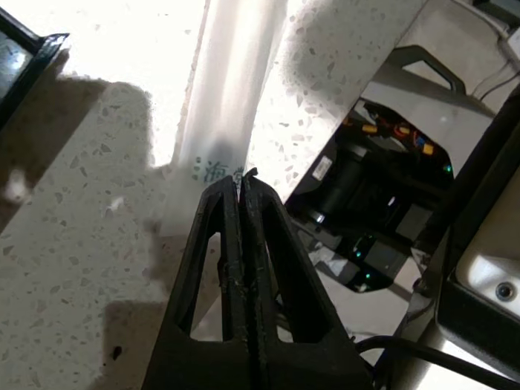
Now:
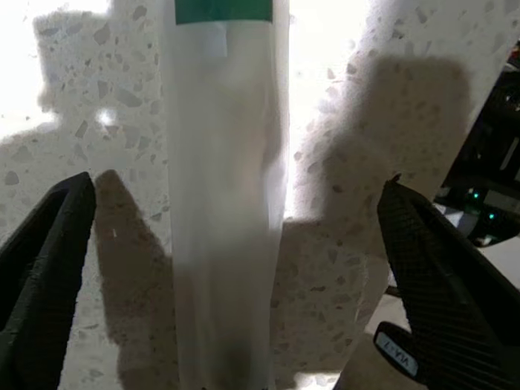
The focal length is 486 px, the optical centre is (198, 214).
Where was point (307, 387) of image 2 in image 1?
hidden
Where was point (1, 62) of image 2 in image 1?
out of view
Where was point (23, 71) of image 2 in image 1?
out of view
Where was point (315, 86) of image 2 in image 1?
out of view
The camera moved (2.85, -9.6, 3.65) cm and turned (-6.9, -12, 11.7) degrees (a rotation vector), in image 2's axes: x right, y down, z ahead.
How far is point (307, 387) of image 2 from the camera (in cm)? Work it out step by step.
Same point in image 1: hidden, so can't triangulate
Estimated depth ≈ 16.2 cm
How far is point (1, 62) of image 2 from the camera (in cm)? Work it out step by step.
Same point in image 1: out of view, so can't triangulate
Estimated depth ≈ 12.6 cm
